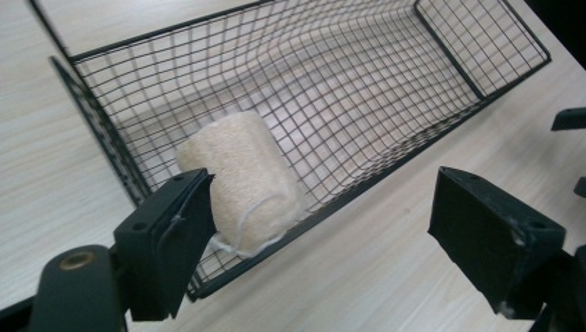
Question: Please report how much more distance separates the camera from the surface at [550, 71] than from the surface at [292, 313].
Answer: 19.3 cm

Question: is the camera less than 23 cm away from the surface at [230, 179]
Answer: yes

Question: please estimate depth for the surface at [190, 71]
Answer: 25.7 cm

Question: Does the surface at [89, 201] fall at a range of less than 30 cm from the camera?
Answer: yes

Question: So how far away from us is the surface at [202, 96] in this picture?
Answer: 25.5 cm

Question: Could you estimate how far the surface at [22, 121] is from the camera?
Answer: 21.3 cm

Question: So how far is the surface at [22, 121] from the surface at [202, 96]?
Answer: 12.7 cm

